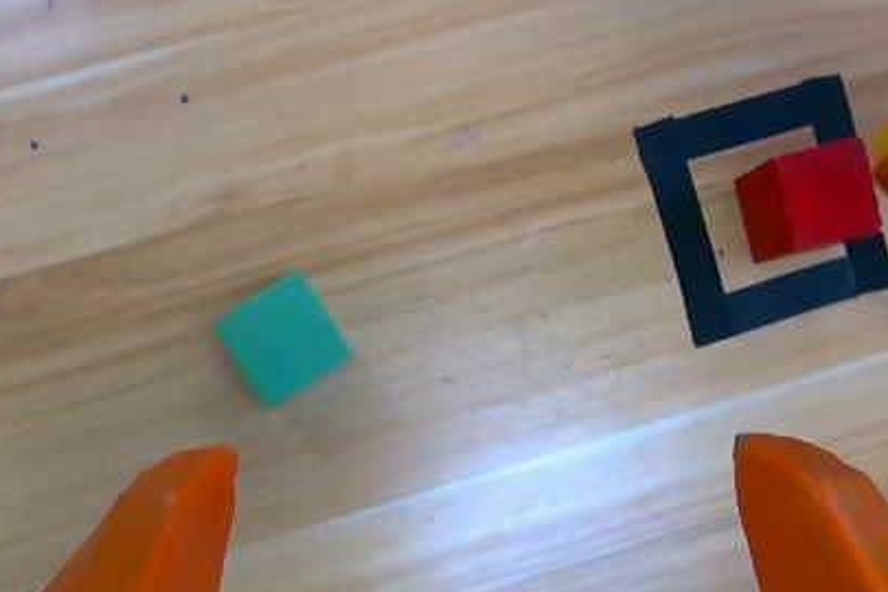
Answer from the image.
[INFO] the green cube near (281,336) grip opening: 4.2 centimetres.
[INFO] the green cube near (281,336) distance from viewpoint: 33.6 centimetres.
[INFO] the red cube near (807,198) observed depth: 35.0 centimetres.
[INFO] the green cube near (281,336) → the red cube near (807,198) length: 22.0 centimetres.
